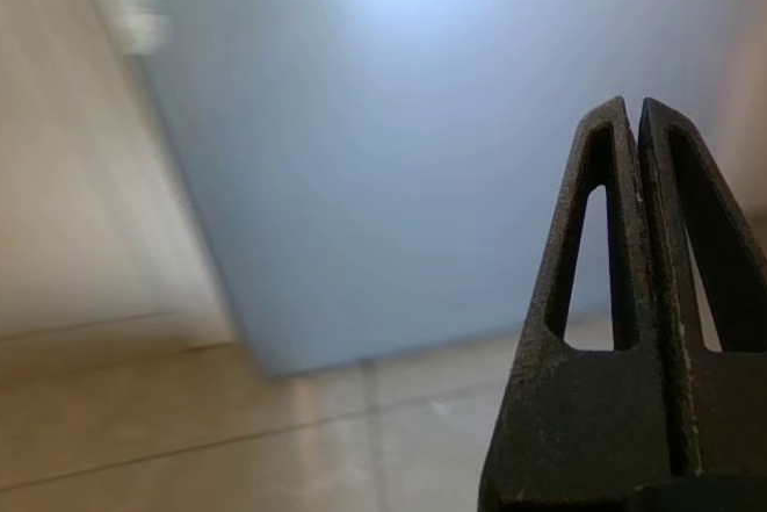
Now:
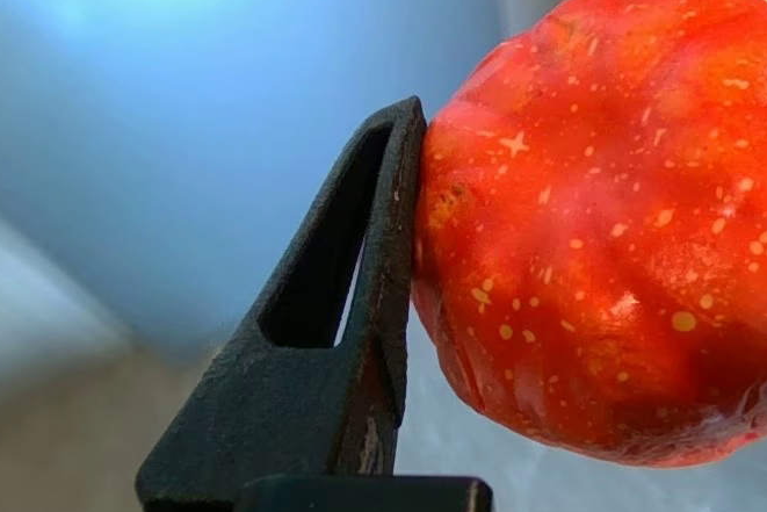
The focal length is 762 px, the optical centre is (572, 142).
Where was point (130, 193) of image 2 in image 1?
[308, 199]
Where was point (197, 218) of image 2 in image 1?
[351, 246]
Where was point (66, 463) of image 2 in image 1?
[127, 429]
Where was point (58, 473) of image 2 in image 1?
[116, 435]
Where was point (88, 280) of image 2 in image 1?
[233, 265]
